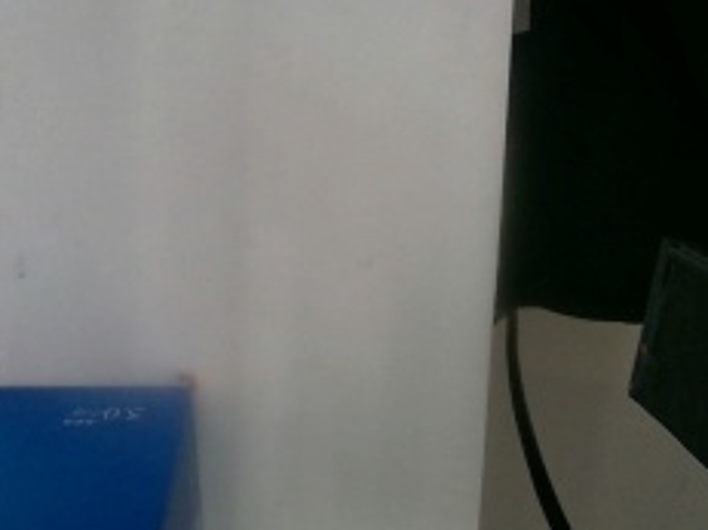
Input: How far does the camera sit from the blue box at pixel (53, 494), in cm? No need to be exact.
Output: 23cm
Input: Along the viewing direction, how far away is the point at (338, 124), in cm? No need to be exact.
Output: 30cm
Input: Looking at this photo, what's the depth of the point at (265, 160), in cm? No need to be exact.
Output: 29cm
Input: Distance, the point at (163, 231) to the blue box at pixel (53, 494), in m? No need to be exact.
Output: 0.12m
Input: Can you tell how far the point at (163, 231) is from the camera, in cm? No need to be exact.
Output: 30cm
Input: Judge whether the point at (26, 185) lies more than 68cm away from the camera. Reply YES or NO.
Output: NO
